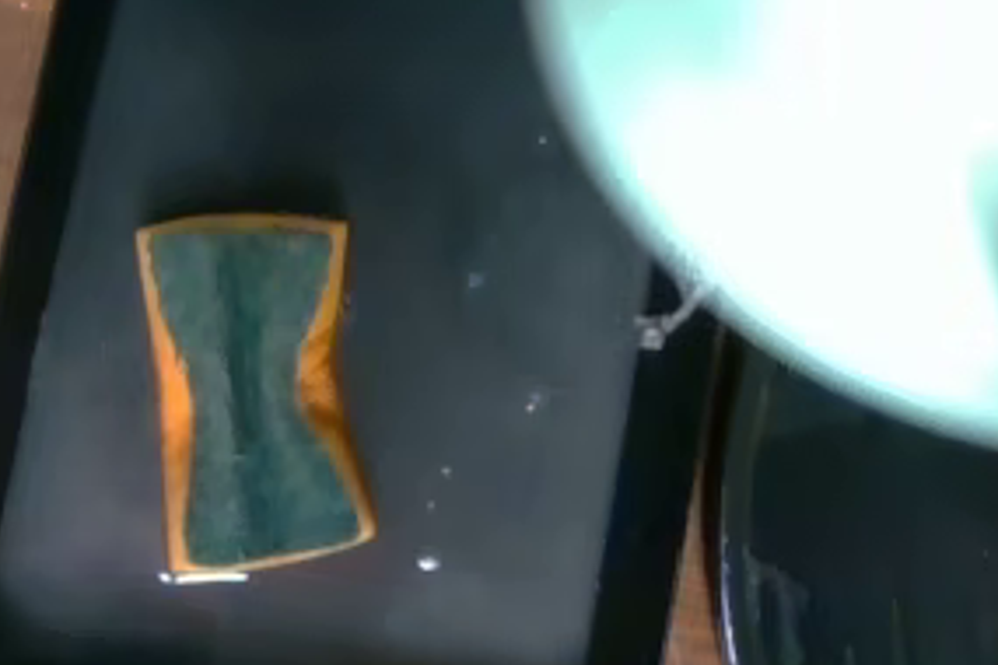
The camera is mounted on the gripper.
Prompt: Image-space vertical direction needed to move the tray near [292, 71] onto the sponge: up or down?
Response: down

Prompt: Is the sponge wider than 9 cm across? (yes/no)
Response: no

